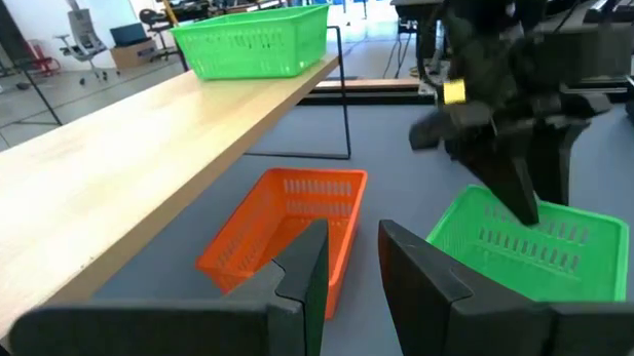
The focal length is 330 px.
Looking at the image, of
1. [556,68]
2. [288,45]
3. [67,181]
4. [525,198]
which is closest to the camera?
[67,181]

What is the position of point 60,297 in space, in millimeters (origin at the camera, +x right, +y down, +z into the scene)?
(-95, 44, 122)

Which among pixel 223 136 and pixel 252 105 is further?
pixel 252 105

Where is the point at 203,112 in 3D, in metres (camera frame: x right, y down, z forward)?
(-0.095, -0.055, 0.279)

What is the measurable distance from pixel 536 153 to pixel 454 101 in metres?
0.101

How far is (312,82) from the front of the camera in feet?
1.116

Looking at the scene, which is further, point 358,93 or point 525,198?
point 358,93

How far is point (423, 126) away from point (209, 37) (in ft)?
0.773

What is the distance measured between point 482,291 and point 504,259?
269mm

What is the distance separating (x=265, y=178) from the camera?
354 millimetres

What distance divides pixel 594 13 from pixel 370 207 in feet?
2.462

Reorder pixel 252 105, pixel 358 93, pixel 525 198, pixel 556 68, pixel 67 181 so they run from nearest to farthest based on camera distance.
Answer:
pixel 67 181, pixel 556 68, pixel 525 198, pixel 252 105, pixel 358 93

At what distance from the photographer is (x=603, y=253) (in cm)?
23.8

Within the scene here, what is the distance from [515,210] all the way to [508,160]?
1.62 inches

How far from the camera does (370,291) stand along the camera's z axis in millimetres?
279

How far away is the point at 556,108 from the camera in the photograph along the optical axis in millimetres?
248

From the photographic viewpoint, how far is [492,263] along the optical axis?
287 millimetres

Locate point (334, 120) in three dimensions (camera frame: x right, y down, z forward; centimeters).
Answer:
(3.3, -10.8, 62.5)

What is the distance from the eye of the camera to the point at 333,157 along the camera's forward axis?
0.495m

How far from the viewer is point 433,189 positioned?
395 millimetres

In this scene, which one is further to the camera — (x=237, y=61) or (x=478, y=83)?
(x=237, y=61)

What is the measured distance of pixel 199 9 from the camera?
4243 millimetres

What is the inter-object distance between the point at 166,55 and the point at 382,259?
610.0cm
